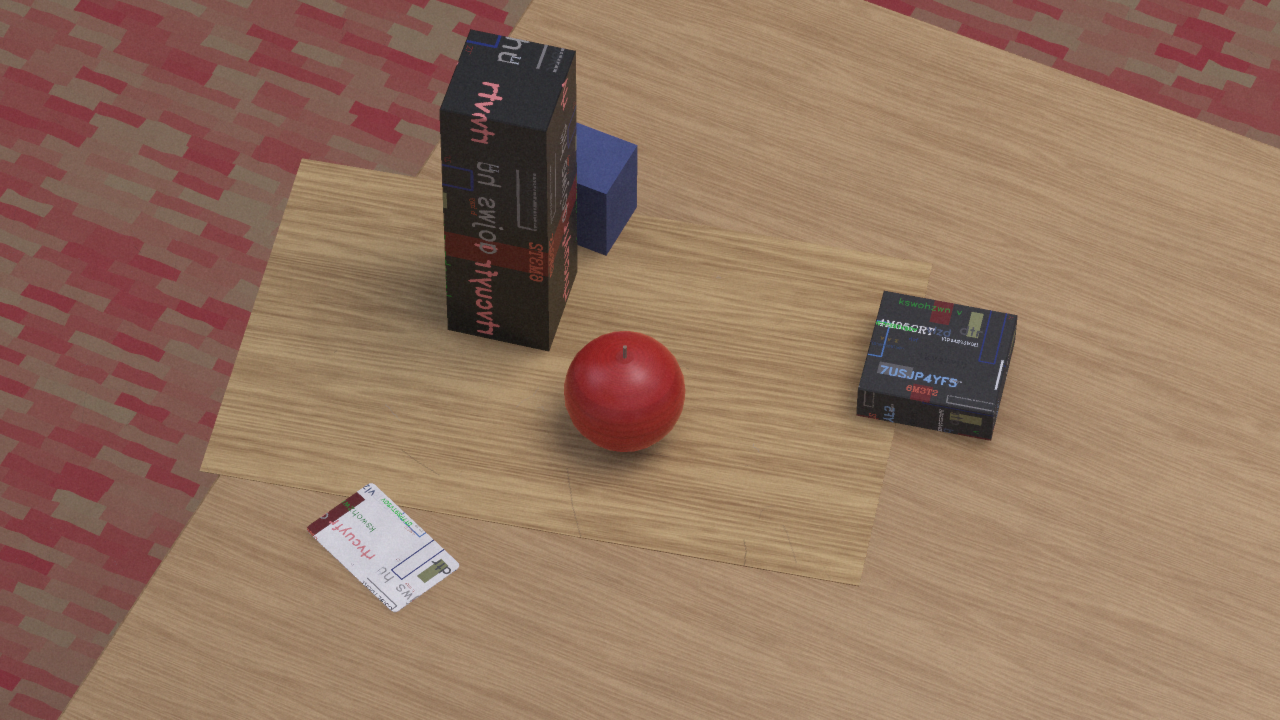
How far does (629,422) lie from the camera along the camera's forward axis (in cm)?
323.7

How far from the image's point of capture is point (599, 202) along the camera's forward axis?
334.1cm

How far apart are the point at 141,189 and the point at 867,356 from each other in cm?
141.5

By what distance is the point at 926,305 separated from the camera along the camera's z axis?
10.894 feet

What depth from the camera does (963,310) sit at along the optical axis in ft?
10.886

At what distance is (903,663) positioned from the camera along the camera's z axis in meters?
3.187

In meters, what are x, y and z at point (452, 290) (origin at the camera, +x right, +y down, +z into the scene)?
(-0.118, -0.044, 3.308)

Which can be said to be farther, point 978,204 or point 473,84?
point 978,204

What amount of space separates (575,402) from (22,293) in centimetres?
135.3

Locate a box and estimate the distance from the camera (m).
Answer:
(509, 189), 3.214 m

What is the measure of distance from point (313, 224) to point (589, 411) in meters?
0.266

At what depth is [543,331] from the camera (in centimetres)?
331.6

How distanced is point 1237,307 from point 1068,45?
135.1 cm

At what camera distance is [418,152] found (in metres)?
4.606

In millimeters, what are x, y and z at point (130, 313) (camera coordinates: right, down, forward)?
(-436, -40, 4494)

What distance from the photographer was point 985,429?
3.282 metres
